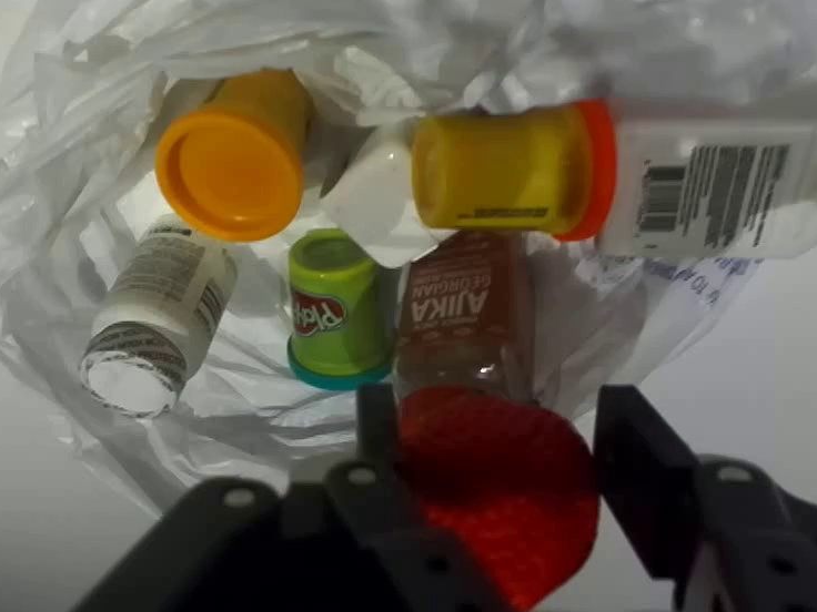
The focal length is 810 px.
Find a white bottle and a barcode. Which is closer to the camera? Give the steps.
White bottle: at (158, 317), depth ~ 31.3 cm
Barcode: at (662, 176), depth ~ 26.6 cm
Comparison: 26.6 < 31.3
Closer to the camera: barcode
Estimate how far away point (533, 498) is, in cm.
15.6
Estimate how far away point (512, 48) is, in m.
0.218
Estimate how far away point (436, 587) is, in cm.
9.2
